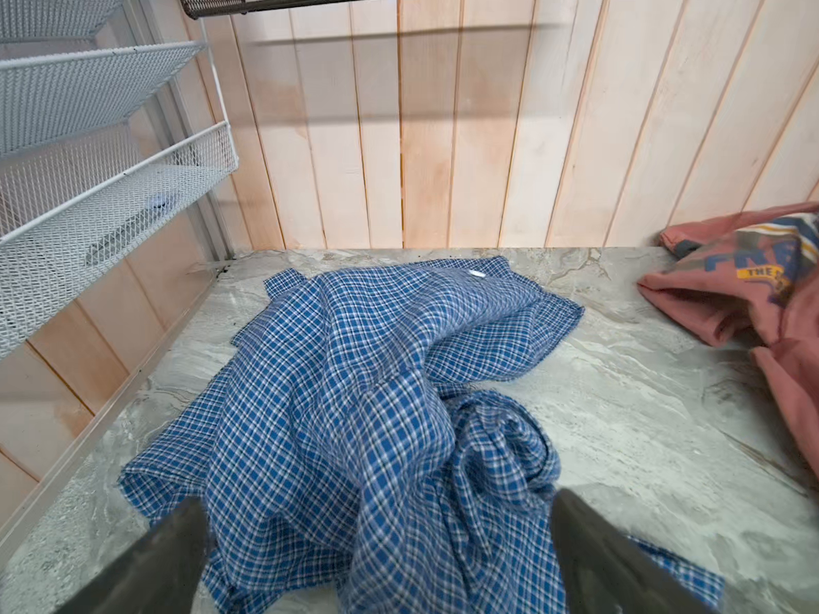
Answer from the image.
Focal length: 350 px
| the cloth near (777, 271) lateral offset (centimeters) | 31.3 right |
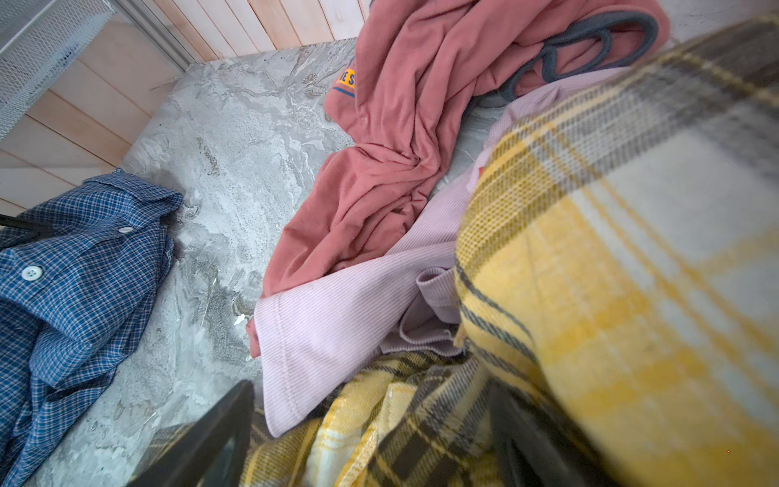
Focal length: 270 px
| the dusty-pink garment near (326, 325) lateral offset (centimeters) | 2.5 left |
